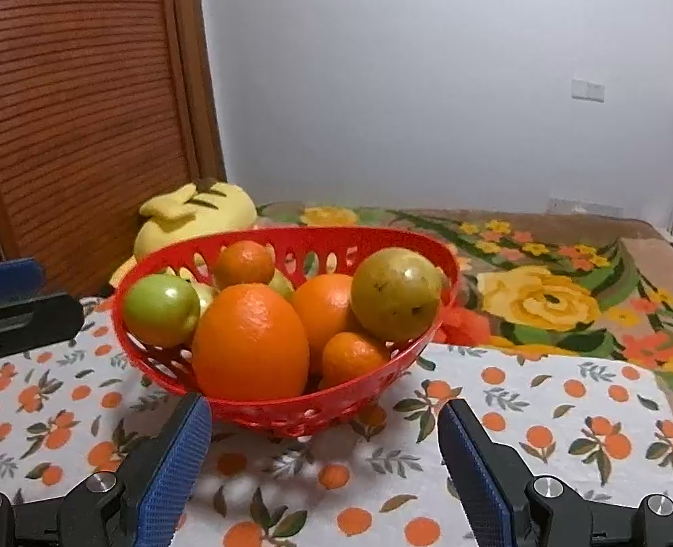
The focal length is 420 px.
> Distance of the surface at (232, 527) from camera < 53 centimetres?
Yes.
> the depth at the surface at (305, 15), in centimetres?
184.5 centimetres.
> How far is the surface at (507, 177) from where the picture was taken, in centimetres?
194.5 centimetres.
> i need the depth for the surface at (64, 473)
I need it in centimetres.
24.5 centimetres.
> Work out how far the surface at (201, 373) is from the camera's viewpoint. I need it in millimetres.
247 millimetres.
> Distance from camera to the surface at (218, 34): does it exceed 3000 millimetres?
No.
